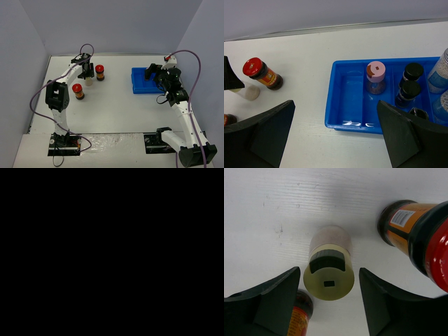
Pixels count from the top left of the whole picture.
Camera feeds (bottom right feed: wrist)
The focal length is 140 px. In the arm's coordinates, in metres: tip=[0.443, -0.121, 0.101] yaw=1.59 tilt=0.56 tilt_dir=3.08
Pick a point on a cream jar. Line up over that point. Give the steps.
Cream jar: pixel (329, 285)
Going straight down, the gripper lands at: (329, 269)
Gap right in the image ≈ -0.001 m
Gap up in the image ≈ -0.004 m
Image right, in the arm's axes = (cos(yaw), sin(yaw)) = (cos(1.59), sin(1.59)) = (-0.019, 1.000)
Image up, in the arm's axes = (-sin(yaw), cos(yaw)) = (-1.000, -0.019)
Move = gap right × image right + gap up × image up = -0.001 × (-0.019, 1.000) + (-0.004) × (-1.000, -0.019) = (0.004, -0.001) m
New position = tip + move = (0.443, -0.121) + (0.004, -0.001) = (0.447, -0.122) m
Length of the move = √(0.004² + (-0.001)²) = 0.004 m
Lined up before the move (within 0.02 m)? 0.004 < 0.02, so yes
